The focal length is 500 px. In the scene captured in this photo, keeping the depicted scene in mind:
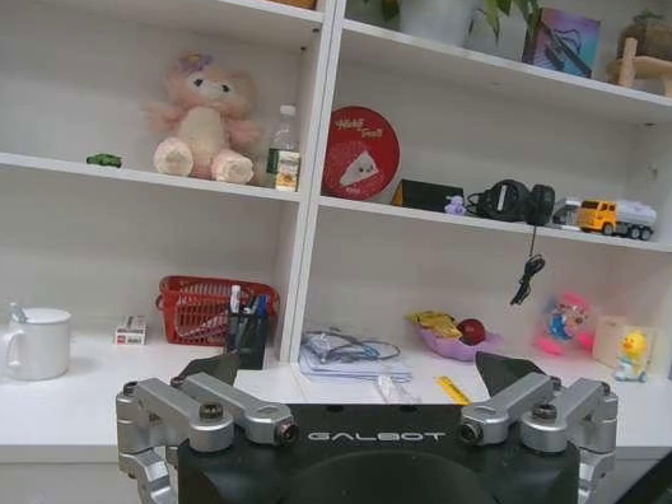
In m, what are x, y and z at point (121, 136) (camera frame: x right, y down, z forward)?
(-0.481, -0.259, 1.111)

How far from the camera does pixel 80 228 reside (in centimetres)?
111.5

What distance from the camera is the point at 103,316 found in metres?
1.15

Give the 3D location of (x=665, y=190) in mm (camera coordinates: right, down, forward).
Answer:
(890, -167, 1335)

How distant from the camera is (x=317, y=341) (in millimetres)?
1052

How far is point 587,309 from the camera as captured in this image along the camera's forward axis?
1.38 metres

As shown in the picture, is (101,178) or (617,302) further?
(617,302)

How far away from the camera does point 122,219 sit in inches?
44.68

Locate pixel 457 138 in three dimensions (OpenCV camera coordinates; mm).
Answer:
(320, -301, 1307)

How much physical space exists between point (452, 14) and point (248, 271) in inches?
29.02

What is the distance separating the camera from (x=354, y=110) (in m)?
1.16

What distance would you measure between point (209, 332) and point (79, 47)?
67.9cm

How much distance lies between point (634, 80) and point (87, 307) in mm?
1483

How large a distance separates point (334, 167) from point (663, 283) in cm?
93.2

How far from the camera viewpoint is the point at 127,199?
1131 millimetres

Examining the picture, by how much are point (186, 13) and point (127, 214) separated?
45.5 centimetres

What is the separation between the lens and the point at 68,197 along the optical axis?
1.10 m

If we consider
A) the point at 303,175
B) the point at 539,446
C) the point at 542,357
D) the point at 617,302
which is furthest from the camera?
the point at 617,302

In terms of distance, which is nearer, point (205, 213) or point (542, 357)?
point (205, 213)

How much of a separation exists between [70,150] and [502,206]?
979mm

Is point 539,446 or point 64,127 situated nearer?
point 539,446

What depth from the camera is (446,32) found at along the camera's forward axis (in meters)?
1.05

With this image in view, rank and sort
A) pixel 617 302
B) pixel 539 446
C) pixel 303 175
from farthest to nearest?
pixel 617 302 > pixel 303 175 > pixel 539 446
